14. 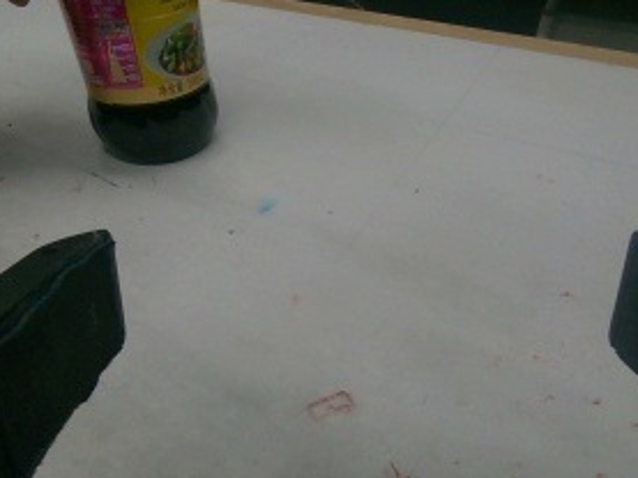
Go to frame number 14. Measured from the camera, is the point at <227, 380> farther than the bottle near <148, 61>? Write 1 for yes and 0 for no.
0
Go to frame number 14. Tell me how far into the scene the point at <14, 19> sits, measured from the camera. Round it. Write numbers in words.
forty-six centimetres
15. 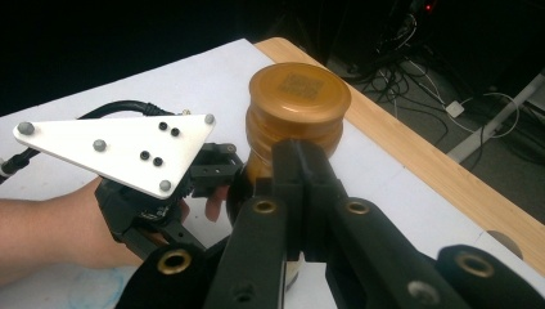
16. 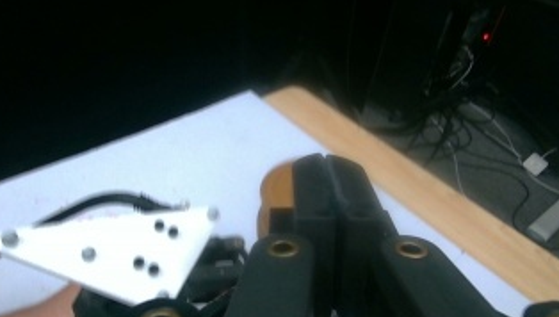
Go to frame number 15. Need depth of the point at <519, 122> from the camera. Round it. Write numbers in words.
one hundred fifty-six centimetres
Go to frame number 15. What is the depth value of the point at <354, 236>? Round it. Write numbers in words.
six centimetres
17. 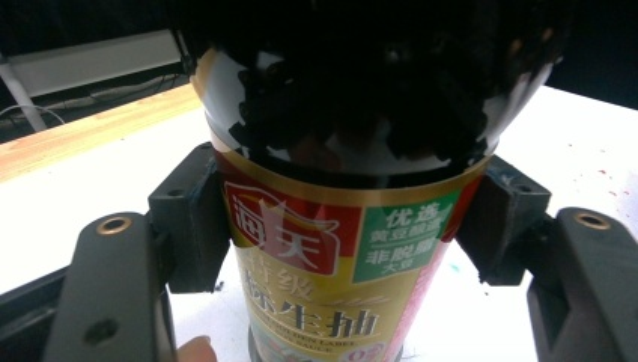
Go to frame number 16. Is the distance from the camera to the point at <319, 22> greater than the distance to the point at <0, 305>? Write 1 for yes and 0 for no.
1
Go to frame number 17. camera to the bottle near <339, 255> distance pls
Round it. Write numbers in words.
seven centimetres
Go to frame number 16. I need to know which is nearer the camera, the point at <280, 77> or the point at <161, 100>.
the point at <161, 100>
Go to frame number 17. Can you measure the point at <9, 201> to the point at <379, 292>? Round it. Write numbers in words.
twenty-seven centimetres
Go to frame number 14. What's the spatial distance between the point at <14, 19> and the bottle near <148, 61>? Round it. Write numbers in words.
thirty-three centimetres
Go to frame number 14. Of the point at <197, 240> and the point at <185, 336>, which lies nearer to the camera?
the point at <185, 336>
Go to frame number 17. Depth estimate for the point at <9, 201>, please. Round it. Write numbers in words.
twenty-two centimetres
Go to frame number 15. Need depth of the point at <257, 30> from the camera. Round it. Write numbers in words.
one hundred thirty-seven centimetres
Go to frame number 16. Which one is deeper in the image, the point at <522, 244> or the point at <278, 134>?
the point at <278, 134>
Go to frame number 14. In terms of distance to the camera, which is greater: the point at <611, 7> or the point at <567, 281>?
the point at <611, 7>
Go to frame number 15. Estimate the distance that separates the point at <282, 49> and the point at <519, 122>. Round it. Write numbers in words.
one hundred sixty-eight centimetres
